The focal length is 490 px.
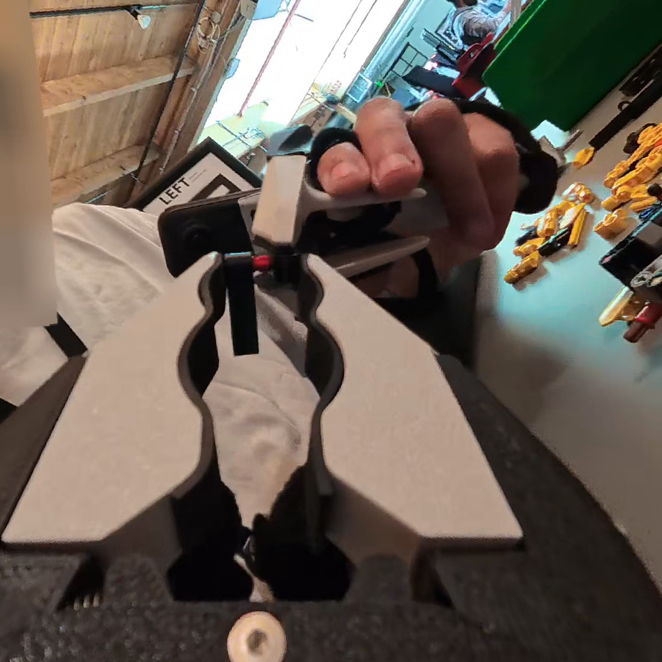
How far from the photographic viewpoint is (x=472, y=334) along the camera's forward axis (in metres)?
0.368

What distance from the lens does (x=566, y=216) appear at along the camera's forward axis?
351 millimetres

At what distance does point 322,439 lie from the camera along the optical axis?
0.078 m

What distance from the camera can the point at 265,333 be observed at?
0.457m

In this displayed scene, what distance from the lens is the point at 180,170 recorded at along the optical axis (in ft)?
2.829

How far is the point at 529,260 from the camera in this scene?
1.165 ft

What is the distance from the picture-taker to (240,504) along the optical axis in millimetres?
334

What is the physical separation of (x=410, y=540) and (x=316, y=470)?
0.052ft

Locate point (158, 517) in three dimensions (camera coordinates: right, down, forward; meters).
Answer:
(-0.024, 0.026, 0.066)

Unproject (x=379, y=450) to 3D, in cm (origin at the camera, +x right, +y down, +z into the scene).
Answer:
(0.7, 1.8, 7.8)

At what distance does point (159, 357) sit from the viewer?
9.0 cm

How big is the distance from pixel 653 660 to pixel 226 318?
0.378 metres
